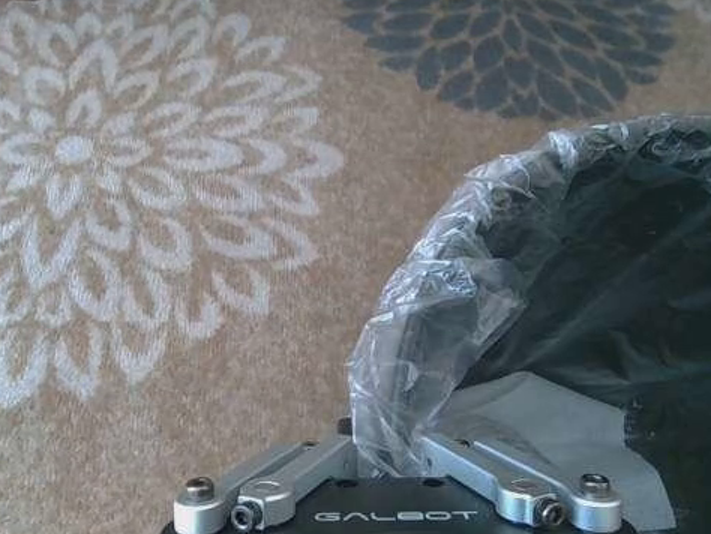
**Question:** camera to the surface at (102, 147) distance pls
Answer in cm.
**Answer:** From where the picture was taken, the surface at (102, 147) is about 50.7 centimetres away.

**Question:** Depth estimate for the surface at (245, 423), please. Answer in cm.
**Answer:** The depth of the surface at (245, 423) is 40.6 centimetres.

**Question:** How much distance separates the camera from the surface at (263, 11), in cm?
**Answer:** In camera coordinates, the surface at (263, 11) has a depth of 60.7 centimetres.

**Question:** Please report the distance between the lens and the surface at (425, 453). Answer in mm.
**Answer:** In this image, the depth of the surface at (425, 453) is roughly 160 millimetres.

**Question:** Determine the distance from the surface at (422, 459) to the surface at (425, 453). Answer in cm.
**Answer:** As the crow flies, the surface at (422, 459) to the surface at (425, 453) is 0.2 centimetres.

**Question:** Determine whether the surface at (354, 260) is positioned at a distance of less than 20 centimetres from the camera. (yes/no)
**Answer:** No

